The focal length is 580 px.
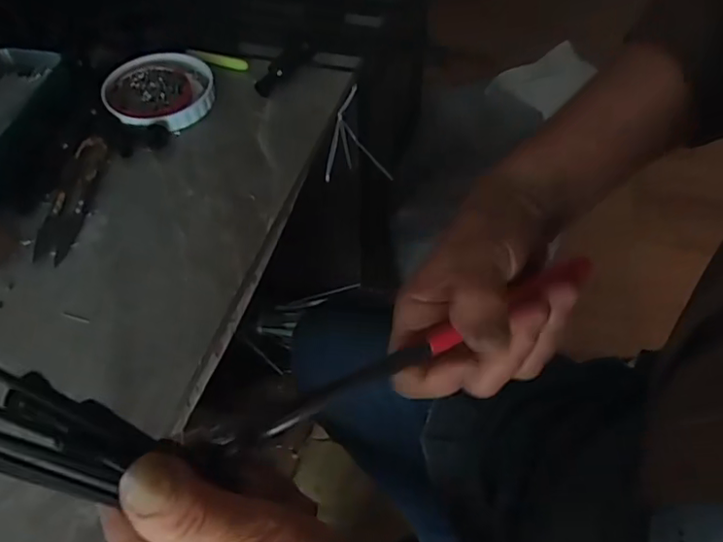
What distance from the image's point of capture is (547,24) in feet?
2.879

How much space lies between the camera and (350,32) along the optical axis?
562 mm

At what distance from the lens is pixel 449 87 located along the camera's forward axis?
852 mm

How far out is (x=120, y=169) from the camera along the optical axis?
17.80 inches

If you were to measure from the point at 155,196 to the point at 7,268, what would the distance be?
0.358ft

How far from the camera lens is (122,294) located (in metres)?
0.380

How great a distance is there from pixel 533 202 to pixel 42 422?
0.250 metres

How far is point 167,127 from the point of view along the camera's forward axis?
47.0cm

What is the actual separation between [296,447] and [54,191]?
31.27 inches

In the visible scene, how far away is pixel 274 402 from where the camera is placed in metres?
1.186

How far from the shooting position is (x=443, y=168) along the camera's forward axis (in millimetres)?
1008

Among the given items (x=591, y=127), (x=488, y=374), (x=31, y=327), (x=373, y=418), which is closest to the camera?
(x=488, y=374)

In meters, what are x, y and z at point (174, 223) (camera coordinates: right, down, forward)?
(-0.134, -0.034, 0.420)

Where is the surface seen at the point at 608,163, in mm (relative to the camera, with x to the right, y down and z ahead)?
(144, -62, 338)

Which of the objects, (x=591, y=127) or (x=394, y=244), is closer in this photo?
(x=591, y=127)

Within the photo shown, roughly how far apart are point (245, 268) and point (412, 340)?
15.0 cm

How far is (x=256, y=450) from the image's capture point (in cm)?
107.8

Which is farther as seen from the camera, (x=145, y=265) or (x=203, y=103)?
(x=203, y=103)

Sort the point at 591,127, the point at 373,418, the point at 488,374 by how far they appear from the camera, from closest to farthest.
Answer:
the point at 488,374 < the point at 591,127 < the point at 373,418

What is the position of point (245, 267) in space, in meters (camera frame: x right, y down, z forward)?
(-0.078, -0.002, 0.392)

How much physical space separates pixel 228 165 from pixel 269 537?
30.9 centimetres

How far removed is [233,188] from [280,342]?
2.747 ft

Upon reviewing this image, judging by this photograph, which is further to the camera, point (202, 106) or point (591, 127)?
point (202, 106)
